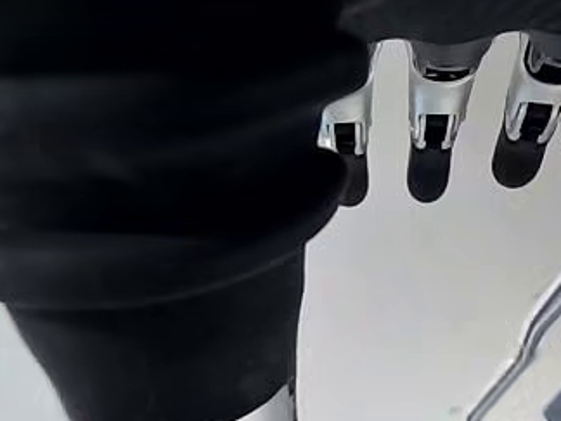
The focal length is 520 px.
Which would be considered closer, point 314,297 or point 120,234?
point 120,234

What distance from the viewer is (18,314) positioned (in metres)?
0.075

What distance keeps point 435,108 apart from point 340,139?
3.9 cm

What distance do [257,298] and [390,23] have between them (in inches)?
2.05

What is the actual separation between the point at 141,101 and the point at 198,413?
0.157ft

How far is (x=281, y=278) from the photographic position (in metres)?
0.072

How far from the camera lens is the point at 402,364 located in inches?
24.98

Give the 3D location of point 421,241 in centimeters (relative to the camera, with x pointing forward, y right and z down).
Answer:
(64.6, 17.7, 3.8)

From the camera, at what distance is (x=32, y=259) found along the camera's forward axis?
62 mm

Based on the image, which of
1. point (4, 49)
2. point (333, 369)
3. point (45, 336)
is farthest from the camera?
point (333, 369)

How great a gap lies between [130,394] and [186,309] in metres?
0.020

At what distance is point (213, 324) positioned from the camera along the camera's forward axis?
0.224ft

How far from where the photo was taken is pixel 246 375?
7.8 cm

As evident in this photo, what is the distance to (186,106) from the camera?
5.6 centimetres

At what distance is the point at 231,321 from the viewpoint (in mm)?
69

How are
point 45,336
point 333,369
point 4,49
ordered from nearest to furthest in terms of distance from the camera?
point 4,49
point 45,336
point 333,369

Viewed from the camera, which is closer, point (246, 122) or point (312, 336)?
point (246, 122)

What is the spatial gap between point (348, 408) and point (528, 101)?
1.820 ft

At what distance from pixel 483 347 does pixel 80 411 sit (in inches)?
24.42

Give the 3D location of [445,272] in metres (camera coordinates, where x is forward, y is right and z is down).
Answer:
(0.637, 0.208, 0.076)

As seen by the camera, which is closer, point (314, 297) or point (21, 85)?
point (21, 85)

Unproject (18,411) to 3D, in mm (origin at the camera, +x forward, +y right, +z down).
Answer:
(735, -359, 277)

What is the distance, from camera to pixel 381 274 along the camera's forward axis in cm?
65.1
